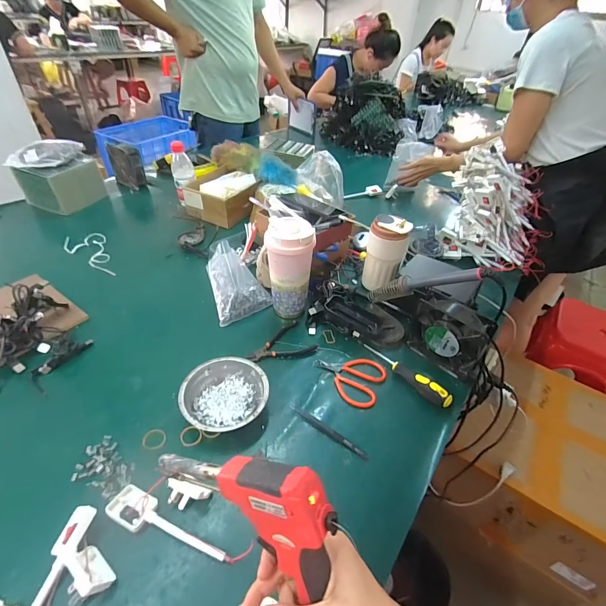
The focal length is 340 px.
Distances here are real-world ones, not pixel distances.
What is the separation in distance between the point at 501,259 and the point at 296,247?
55.1 cm

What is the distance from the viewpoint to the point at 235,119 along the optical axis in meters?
1.324

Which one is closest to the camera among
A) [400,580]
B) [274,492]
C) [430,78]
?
[274,492]

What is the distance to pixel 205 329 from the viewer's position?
0.653m

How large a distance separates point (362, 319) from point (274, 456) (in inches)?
11.63

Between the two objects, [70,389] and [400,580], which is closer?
[70,389]

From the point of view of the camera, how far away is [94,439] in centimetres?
47.6

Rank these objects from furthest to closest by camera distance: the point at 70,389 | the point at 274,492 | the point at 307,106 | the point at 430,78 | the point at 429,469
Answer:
the point at 430,78 → the point at 307,106 → the point at 70,389 → the point at 429,469 → the point at 274,492

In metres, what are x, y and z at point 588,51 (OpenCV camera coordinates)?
(0.617, -0.543, 0.725)

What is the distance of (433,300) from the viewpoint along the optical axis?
1.860ft

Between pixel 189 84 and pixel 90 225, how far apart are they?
2.368 ft

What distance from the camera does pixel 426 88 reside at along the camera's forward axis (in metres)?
2.074

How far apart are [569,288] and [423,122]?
1.098 metres

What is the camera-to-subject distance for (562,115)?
2.694ft

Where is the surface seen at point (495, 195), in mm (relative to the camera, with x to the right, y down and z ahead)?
(459, -257, 801)

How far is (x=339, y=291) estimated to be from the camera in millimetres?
731

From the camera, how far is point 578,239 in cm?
84.1

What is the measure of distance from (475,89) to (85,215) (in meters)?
2.187

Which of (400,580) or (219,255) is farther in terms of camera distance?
(400,580)

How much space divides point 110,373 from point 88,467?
161mm

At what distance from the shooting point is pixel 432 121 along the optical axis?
1.511 metres

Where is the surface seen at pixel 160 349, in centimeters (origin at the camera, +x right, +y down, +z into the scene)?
(-26.0, 8.4, 61.4)

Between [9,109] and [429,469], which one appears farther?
[9,109]
